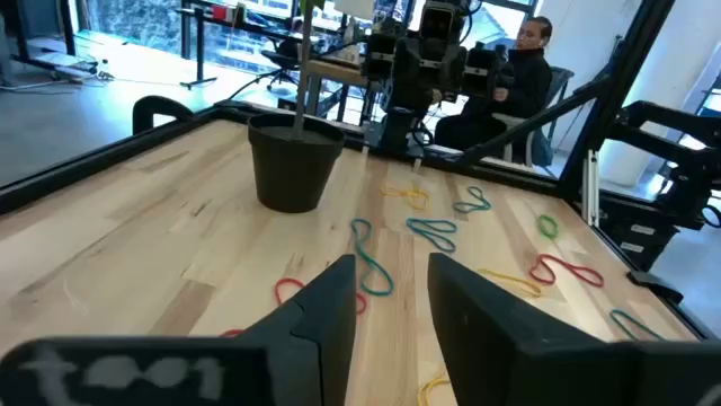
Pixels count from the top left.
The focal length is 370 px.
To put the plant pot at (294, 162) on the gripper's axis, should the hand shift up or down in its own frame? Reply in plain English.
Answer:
In the tool frame, pointing straight at the plant pot at (294, 162) requires the gripper to move down.
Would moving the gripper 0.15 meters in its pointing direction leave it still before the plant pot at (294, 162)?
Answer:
Yes
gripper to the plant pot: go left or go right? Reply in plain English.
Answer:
Compared with the jaws, the plant pot is off to the left.
